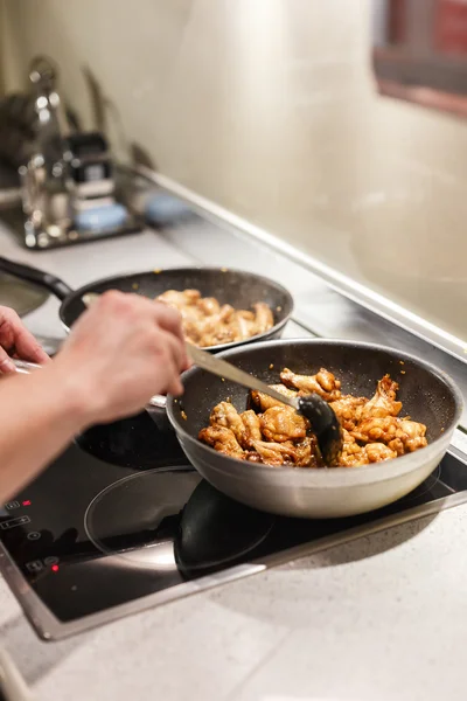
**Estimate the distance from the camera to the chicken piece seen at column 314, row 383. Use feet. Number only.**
4.8

